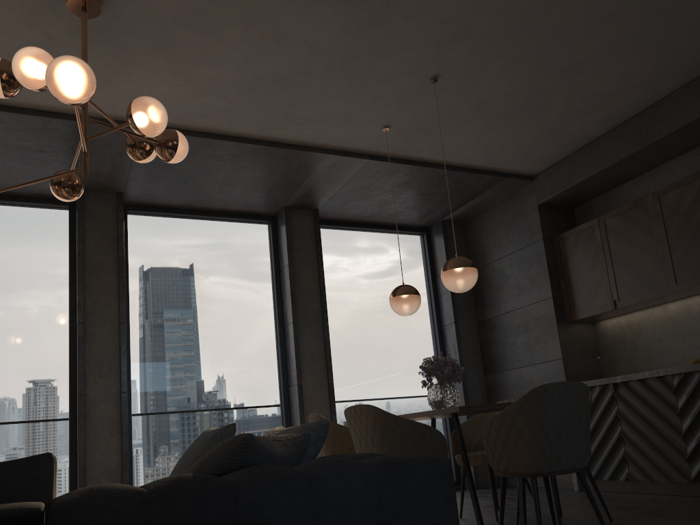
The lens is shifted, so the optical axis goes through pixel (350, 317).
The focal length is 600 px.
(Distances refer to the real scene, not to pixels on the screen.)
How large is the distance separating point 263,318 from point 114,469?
199 centimetres

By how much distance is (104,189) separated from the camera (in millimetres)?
5344

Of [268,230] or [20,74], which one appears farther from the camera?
[268,230]

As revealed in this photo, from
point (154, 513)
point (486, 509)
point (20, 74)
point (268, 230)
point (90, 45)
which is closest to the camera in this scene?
point (154, 513)

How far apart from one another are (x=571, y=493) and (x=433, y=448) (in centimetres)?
264

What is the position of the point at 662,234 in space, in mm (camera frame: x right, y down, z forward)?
(2552, -678, 4927)

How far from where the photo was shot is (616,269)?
5.34m

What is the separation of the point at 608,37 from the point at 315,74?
193 centimetres

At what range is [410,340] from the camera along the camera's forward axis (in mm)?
6770

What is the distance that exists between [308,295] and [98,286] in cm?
194

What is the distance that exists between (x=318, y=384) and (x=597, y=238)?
2.94 metres

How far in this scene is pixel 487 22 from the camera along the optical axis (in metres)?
3.69

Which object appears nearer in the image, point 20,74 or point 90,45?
point 20,74

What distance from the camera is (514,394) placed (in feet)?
20.7

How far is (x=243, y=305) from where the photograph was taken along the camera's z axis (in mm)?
6014

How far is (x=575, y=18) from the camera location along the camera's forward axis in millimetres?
3728

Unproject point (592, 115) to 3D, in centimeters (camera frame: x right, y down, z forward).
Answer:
(199, -166, 495)

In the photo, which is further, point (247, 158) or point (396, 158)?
point (396, 158)

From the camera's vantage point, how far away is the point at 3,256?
519 cm

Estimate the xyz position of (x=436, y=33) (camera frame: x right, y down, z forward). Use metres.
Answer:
(0.54, -1.76, 3.74)

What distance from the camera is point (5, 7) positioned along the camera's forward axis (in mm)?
3203

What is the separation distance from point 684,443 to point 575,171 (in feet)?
8.41

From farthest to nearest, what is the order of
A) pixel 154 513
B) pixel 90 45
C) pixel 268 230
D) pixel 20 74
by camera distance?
pixel 268 230 → pixel 90 45 → pixel 20 74 → pixel 154 513
